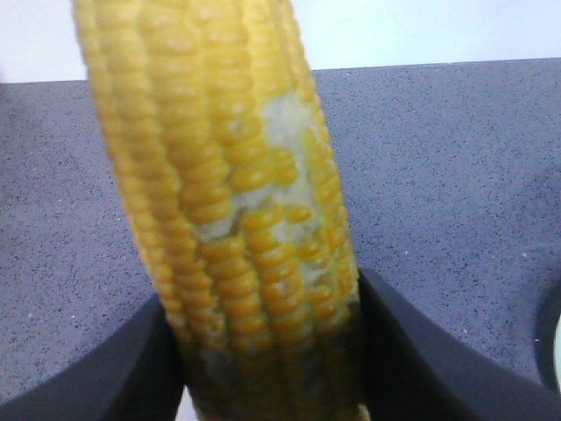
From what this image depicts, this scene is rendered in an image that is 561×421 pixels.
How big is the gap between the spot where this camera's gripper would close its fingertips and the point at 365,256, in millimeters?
311

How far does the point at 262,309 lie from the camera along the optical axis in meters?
0.084

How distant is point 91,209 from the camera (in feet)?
1.512

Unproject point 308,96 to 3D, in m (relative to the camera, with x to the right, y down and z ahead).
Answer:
(0.008, -0.019, 0.084)

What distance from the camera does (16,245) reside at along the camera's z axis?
0.443 m

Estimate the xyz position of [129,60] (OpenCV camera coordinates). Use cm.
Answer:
(-2.3, -2.2, 7.2)

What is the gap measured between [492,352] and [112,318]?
329 mm

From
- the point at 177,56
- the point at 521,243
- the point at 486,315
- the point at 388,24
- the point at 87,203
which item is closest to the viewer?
the point at 177,56

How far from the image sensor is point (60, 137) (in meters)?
0.517

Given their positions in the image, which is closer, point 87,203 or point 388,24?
point 87,203

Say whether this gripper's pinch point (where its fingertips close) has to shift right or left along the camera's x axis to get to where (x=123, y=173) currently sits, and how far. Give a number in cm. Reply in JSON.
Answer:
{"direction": "left", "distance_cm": 2.7}

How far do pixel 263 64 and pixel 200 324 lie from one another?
0.052 meters

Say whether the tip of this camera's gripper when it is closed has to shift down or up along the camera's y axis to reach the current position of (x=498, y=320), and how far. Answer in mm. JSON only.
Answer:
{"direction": "down", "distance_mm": 80}

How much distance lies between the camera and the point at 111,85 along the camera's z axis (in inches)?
2.92

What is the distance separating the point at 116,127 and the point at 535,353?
0.406m

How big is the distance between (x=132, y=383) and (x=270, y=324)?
0.090 feet

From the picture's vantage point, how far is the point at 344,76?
545 mm

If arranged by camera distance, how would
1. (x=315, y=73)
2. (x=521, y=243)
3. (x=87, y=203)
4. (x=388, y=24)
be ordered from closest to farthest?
(x=521, y=243) < (x=87, y=203) < (x=388, y=24) < (x=315, y=73)

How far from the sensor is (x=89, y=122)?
1.735ft

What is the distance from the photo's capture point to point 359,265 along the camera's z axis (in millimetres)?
411

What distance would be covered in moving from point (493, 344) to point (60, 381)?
0.384 m

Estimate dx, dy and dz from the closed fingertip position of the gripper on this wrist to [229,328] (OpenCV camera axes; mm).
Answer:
(-8, -4, -35)

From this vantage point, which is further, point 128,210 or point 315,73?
point 315,73

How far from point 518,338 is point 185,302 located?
0.378 metres

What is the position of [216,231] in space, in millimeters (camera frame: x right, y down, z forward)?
(-9, 7, 79)

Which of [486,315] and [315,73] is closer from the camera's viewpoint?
[486,315]

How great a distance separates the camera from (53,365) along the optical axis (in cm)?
37.5
